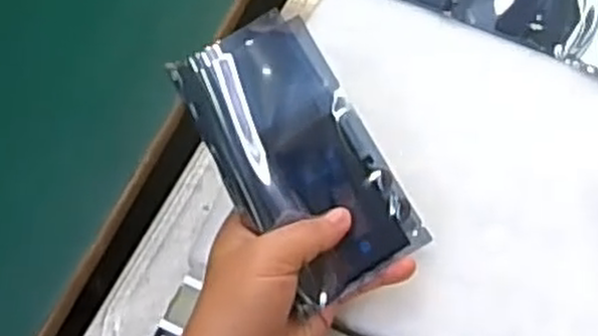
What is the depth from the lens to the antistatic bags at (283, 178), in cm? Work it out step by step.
Opposite edges: (224, 37), (371, 282)
Physical size across the view ~ 15.8 cm
Size in the image = sqrt((371 - 224)**2 + (282 - 37)**2) = 286 px
Focal length ~ 780 px
Distance from the camera = focal length * physical size / size in the image = 780 * 15.8 / 286 = 43.1 cm
